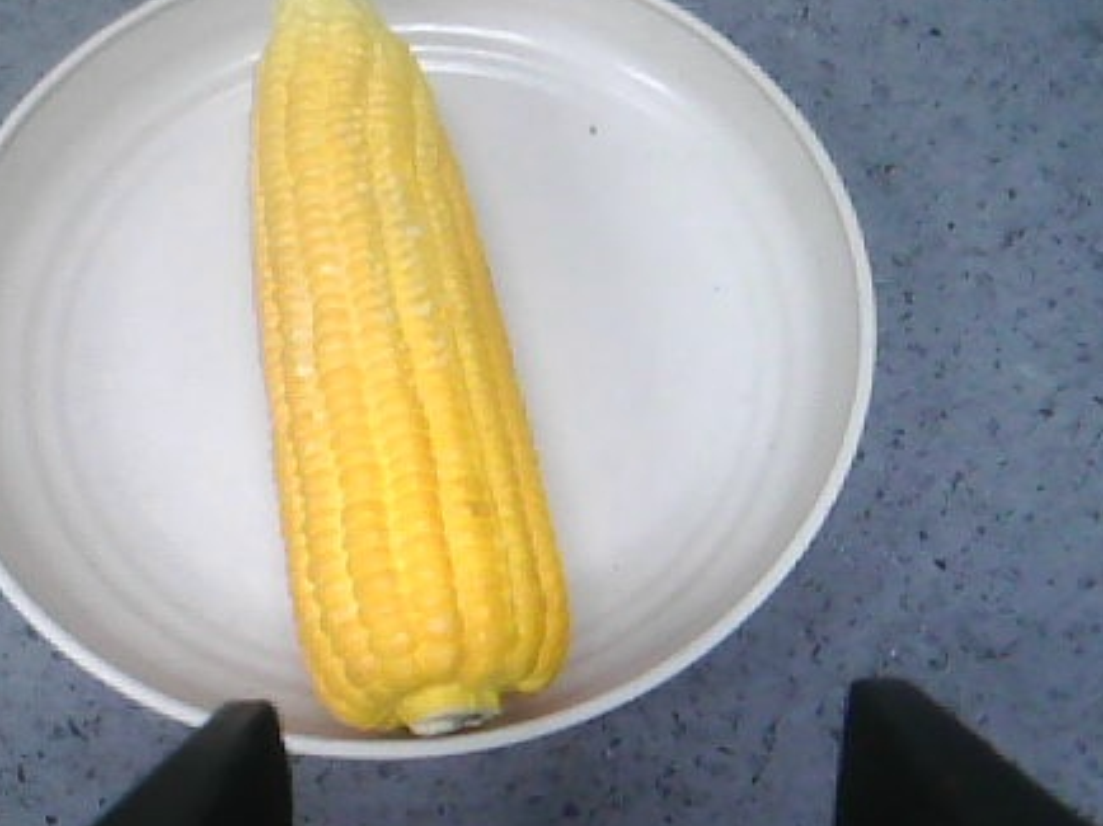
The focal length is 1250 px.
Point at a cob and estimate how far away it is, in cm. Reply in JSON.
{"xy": [428, 588], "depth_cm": 20.7}
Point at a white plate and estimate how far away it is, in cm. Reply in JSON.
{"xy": [672, 230], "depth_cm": 29.2}
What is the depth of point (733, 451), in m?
0.269
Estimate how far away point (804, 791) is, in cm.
24.6
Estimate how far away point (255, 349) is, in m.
0.276
